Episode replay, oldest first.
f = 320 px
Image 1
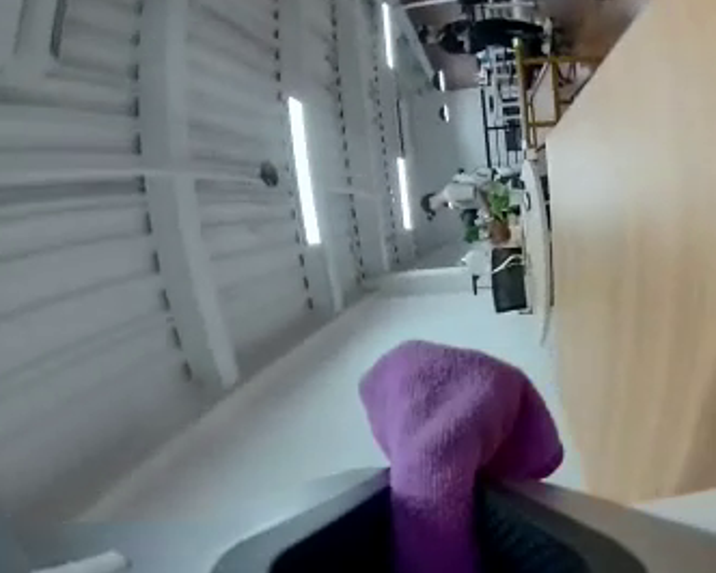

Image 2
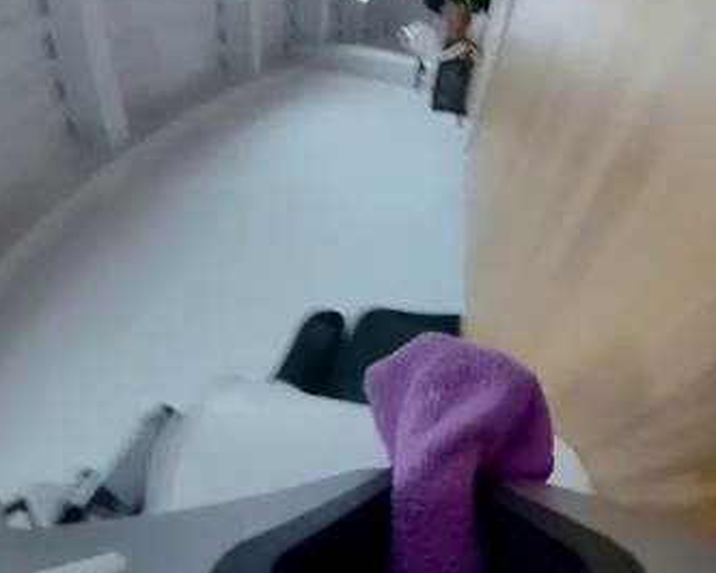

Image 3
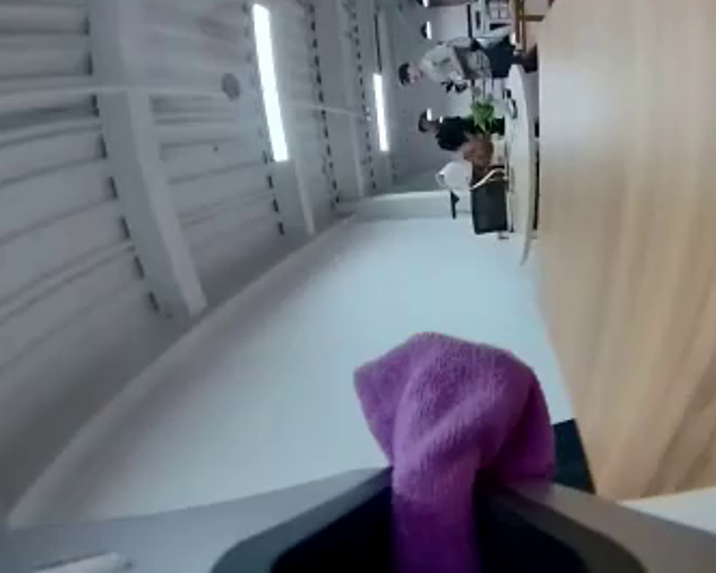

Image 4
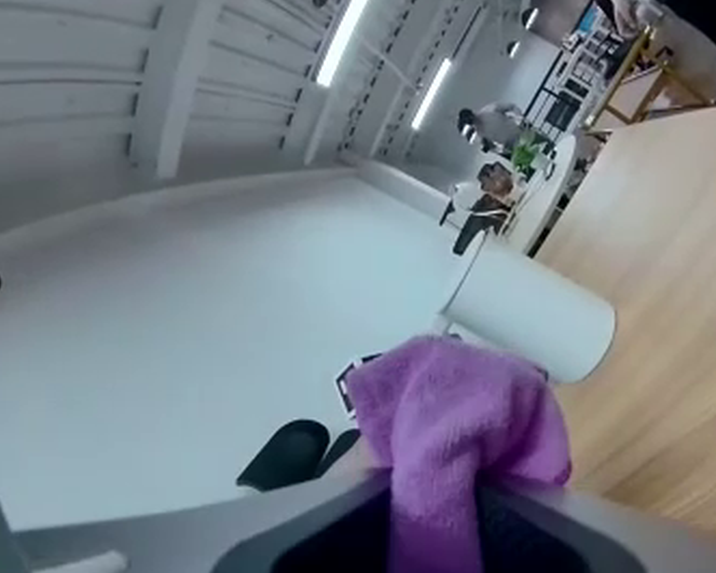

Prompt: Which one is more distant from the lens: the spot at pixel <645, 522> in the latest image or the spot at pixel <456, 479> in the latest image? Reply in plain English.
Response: Between the spot at pixel <645, 522> in the latest image and the spot at pixel <456, 479> in the latest image, the more distant from the lens is the spot at pixel <456, 479> in the latest image.

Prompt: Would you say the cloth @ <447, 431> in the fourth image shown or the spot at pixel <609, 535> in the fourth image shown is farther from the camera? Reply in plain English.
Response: When the cloth @ <447, 431> in the fourth image shown and the spot at pixel <609, 535> in the fourth image shown are compared by camera distance, the farther is the cloth @ <447, 431> in the fourth image shown.

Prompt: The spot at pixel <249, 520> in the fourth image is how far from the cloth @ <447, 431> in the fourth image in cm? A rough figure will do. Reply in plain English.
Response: The 3D distance between the cloth @ <447, 431> in the fourth image and the spot at pixel <249, 520> in the fourth image comes to 6 cm.

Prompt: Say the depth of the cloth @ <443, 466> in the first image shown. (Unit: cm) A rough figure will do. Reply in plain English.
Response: The distance between the lens and the cloth @ <443, 466> in the first image shown is 9 cm.

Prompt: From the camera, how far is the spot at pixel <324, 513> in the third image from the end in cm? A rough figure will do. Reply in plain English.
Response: The image puts the spot at pixel <324, 513> in the third image from the end at a depth of 7 cm.

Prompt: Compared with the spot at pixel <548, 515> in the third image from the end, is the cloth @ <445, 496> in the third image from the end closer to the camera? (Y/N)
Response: N

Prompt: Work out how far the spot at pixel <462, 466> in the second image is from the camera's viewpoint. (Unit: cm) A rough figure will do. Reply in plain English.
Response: Along the camera's viewing axis, the spot at pixel <462, 466> in the second image is 8 cm out.

